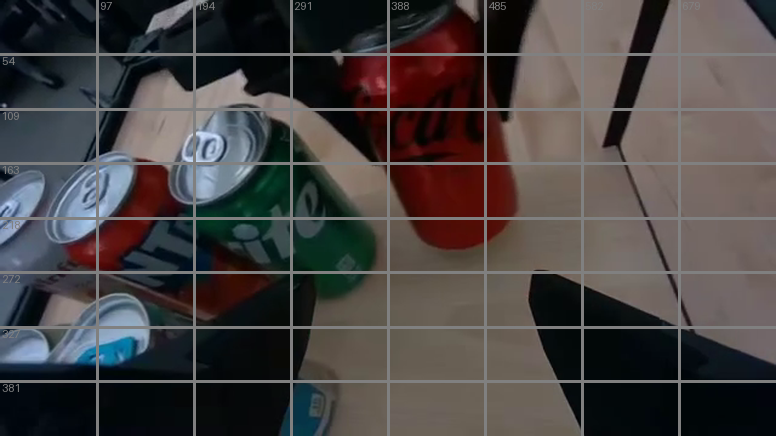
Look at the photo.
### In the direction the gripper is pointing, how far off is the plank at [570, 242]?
Around 0.115 m.

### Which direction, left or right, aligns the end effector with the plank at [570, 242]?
Right.

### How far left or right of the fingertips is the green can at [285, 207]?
Left 0.058 m.

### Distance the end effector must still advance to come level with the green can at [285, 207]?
Around 0.071 m.

